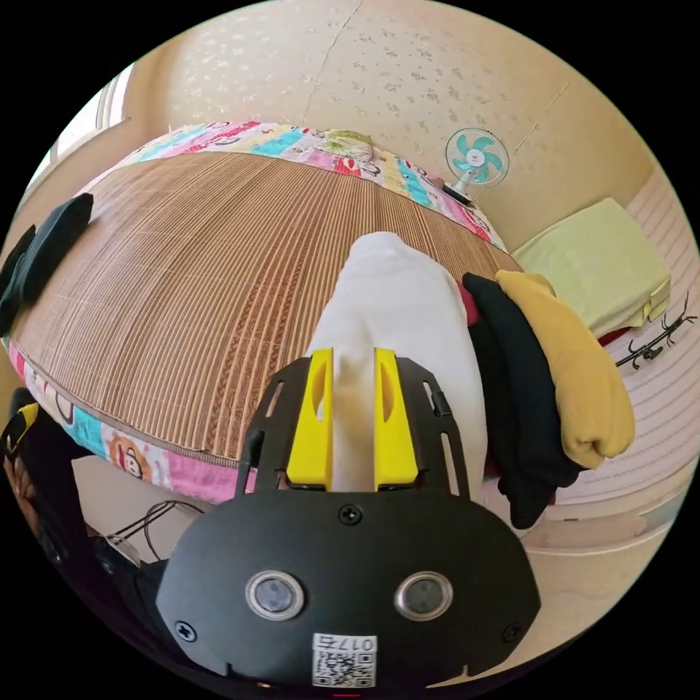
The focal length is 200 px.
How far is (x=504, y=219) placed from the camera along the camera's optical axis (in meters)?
1.173

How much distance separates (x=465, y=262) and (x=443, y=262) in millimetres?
125

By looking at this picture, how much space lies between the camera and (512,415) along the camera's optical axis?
0.206 metres

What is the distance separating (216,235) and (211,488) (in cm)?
39.1

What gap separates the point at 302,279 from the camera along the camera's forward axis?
0.301m

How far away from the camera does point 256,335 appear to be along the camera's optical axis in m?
0.241

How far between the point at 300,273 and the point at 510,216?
6.344 feet

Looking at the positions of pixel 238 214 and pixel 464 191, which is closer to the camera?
pixel 238 214

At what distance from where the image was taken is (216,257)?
267 millimetres

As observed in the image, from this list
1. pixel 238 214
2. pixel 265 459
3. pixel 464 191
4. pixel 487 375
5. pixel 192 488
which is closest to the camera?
pixel 265 459

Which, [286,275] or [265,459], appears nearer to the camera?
[265,459]

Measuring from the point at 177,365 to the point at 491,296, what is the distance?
0.482 metres

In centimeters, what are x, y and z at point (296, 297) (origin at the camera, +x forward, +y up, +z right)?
(28.3, 8.5, -7.7)

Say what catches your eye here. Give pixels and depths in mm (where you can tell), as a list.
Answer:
- folded white thermal wear (397, 313)
- brown mat (219, 277): 255 mm

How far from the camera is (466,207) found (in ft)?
2.980

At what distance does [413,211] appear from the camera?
0.579 metres

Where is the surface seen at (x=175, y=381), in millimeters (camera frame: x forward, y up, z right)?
(184, -29, -201)

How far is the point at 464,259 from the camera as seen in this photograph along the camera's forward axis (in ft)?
1.780
